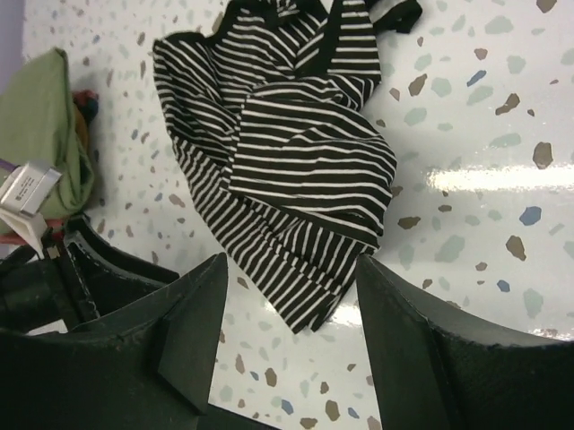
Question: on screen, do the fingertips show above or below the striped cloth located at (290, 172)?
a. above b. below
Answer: b

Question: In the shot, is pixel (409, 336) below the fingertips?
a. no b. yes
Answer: b

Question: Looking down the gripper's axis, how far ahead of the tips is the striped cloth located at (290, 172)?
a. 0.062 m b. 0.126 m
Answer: b

